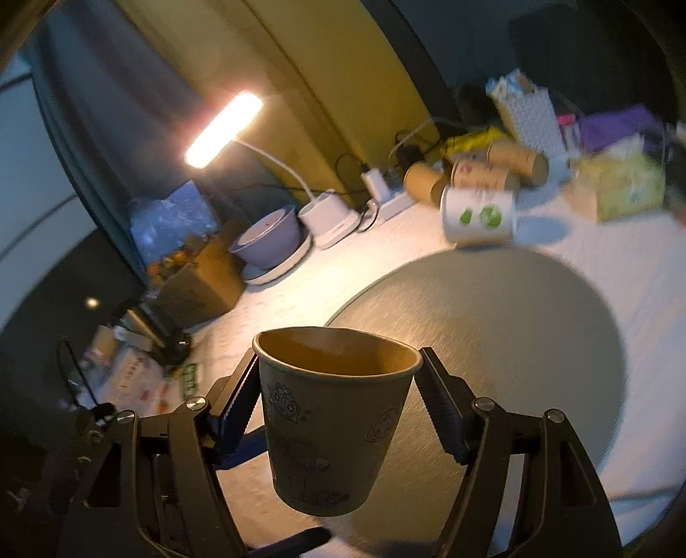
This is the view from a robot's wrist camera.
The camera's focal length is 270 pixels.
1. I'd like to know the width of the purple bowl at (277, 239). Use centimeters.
About 13.3 centimeters
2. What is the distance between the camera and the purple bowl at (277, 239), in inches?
About 19.2 inches
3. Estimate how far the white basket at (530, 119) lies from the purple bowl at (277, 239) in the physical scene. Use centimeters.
About 51.5 centimeters
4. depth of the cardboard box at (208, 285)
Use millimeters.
About 471 millimeters
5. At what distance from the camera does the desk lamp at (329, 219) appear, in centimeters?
About 52.4 centimeters
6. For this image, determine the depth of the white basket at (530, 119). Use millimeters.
About 292 millimeters
